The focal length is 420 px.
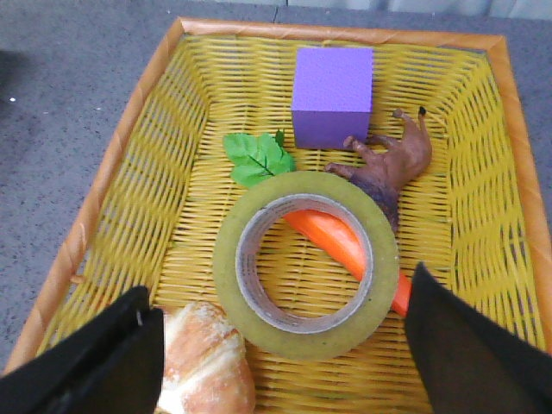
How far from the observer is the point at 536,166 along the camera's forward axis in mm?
374

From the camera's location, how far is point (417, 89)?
376 millimetres

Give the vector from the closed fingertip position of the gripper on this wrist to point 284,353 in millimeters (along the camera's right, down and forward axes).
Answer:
(3, 57, 125)

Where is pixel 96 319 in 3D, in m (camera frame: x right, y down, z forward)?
(-0.039, 0.027, 0.093)

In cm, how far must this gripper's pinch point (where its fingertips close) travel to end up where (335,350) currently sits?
13.6

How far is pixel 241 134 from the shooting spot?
32.6 cm

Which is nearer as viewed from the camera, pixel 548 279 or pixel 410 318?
pixel 410 318

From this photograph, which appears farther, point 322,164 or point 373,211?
point 322,164

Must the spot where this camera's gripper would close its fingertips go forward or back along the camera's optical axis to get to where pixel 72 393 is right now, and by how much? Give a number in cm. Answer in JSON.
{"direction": "back", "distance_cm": 4.5}

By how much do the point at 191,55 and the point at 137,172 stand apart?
0.396 feet

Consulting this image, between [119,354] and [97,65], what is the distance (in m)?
0.44

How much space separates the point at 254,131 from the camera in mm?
384

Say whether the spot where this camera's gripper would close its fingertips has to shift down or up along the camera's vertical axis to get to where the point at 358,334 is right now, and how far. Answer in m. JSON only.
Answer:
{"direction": "down", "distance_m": 0.045}

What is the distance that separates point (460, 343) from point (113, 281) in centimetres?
25.3

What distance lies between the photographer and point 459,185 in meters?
0.33

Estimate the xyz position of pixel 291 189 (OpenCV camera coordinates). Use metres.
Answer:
(0.011, -0.005, 0.260)

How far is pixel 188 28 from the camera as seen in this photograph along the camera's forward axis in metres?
0.37

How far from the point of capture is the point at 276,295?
30.9 cm

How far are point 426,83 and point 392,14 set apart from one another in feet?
0.56

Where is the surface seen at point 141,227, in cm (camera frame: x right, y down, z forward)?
(-9.9, 2.3, 31.8)

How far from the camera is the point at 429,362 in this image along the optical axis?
0.329 feet

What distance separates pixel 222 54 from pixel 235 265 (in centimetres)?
20.5

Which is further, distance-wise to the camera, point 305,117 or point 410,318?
point 305,117

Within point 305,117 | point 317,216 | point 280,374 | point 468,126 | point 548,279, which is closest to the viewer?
point 548,279

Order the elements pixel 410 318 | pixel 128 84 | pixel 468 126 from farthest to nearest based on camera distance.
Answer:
pixel 128 84 > pixel 468 126 > pixel 410 318

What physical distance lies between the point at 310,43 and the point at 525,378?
0.33 meters

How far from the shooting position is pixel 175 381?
0.780ft
